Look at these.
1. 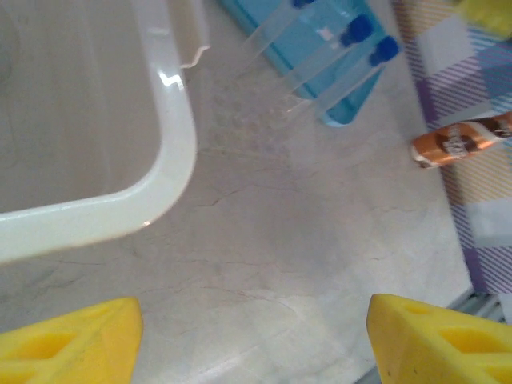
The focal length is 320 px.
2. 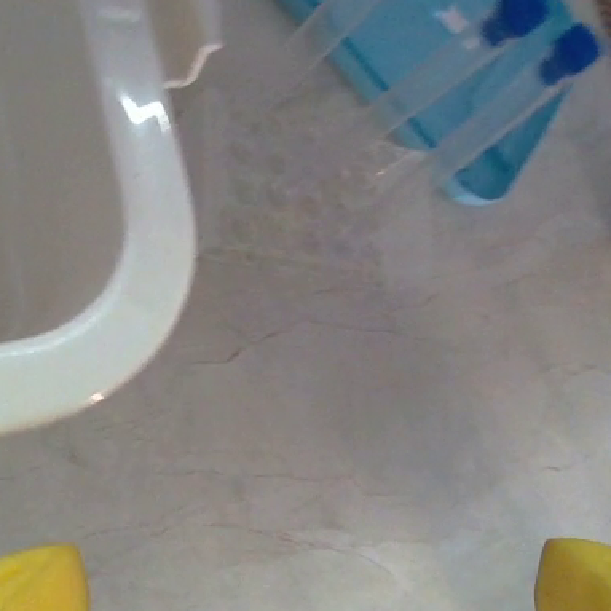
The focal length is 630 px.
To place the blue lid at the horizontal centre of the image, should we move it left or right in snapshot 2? left
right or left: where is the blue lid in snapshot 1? right
